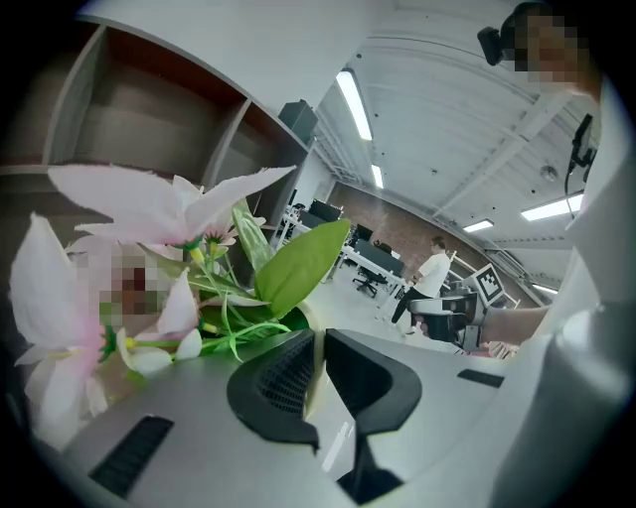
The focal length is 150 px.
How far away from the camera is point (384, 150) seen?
2052 millimetres

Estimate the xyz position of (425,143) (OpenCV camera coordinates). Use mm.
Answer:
(1380, -1396, 1381)

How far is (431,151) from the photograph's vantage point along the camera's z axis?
4.736 ft

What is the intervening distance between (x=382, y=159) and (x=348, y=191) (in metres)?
1.55

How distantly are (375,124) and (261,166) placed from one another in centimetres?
207.7

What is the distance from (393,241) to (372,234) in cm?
54.8

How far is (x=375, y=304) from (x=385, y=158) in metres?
2.56

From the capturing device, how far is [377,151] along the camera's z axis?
7.167 feet

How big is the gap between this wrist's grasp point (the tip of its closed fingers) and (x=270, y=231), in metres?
0.44

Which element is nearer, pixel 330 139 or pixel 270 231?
pixel 270 231

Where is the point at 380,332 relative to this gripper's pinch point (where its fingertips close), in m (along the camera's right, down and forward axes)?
(0.812, 0.961, 1.600)

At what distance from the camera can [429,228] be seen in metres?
3.05

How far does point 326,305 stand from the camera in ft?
6.03

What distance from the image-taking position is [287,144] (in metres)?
0.40

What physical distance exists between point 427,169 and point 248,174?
8.703 ft

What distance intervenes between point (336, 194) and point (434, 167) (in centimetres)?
261.4

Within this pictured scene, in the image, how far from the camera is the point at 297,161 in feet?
1.46

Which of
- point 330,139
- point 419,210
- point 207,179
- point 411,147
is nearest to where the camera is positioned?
point 207,179

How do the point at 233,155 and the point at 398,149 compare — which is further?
the point at 398,149

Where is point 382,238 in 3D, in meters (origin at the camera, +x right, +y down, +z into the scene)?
(1.659, -0.387, 3.582)

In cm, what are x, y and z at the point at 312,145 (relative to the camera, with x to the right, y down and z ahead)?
(-1.1, -34.8, 41.9)

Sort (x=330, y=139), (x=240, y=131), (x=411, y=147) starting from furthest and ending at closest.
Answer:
(x=330, y=139)
(x=411, y=147)
(x=240, y=131)

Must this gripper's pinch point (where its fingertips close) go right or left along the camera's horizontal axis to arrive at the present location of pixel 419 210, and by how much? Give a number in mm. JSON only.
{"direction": "right", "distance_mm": 2488}

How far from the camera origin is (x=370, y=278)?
2.65 m

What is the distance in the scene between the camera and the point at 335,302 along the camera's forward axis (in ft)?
6.48

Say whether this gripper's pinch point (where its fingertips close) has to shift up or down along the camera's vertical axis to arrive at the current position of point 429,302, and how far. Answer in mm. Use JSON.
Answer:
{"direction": "down", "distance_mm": 31}

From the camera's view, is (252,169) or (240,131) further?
(252,169)
